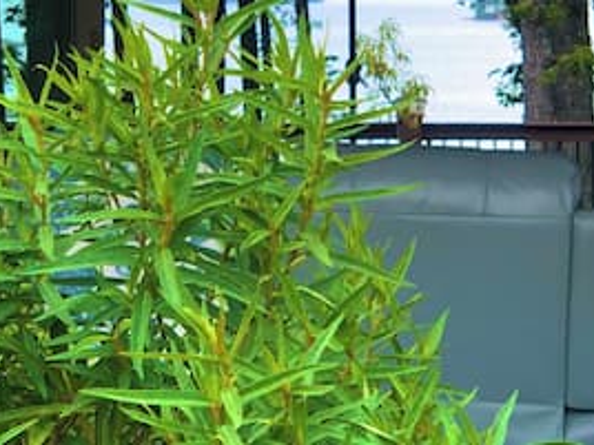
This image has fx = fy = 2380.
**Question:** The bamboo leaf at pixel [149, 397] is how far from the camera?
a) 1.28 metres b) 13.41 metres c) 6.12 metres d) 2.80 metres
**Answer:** d)

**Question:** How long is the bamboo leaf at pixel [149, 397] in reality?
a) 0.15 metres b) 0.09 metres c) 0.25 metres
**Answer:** a)

